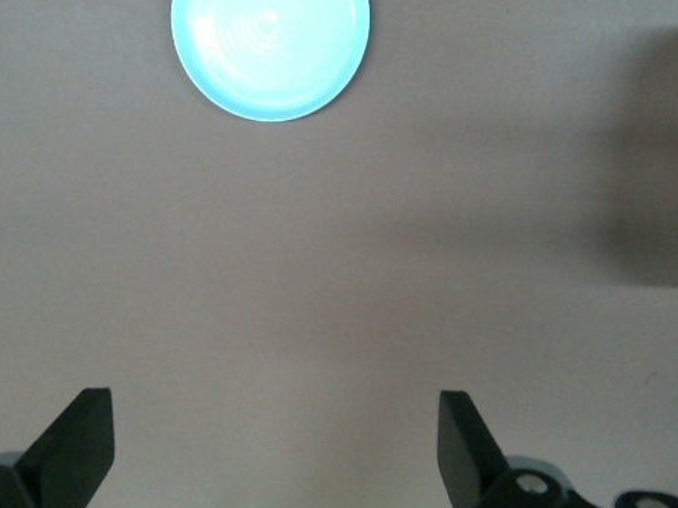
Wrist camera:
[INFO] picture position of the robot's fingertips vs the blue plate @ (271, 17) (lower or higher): Lower.
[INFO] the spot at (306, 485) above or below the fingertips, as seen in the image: Below.
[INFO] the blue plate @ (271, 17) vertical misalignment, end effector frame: Up 21.5 cm.
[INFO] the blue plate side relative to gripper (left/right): Left.
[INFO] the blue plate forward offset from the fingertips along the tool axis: 38.1 cm.
